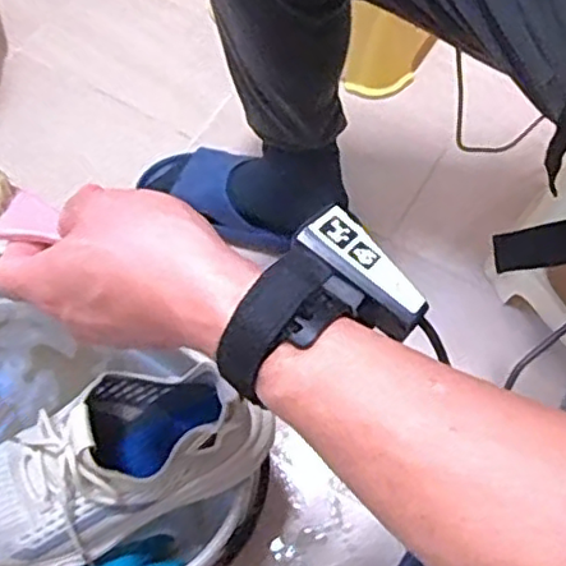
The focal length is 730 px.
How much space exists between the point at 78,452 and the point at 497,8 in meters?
0.432

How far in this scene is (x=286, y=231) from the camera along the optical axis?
91.2 centimetres

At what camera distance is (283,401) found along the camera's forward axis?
0.289 metres

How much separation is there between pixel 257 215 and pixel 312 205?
2.71 inches

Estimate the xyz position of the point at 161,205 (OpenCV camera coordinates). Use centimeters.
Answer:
(-5.2, -3.5, 33.3)

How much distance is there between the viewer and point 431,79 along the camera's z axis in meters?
1.003

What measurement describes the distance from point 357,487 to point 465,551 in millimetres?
48

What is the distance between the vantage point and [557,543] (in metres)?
0.225

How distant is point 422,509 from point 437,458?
0.80 inches

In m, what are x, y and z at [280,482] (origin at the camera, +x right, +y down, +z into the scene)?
(0.001, 0.223, 0.824)

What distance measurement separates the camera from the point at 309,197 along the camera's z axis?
2.947 feet

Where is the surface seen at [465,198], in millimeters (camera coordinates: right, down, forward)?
(242, -111, 934)

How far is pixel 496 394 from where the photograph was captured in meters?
0.275

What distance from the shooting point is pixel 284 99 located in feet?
2.367

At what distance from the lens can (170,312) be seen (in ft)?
1.039

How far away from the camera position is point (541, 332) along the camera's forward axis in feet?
2.706
